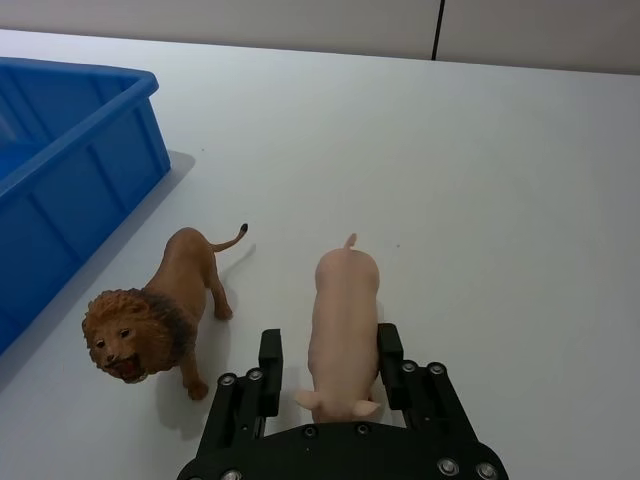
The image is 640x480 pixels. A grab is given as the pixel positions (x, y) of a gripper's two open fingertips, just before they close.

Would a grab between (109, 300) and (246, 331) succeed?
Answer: Yes

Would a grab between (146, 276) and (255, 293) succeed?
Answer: Yes

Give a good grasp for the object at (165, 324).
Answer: [[111, 405], [211, 232]]

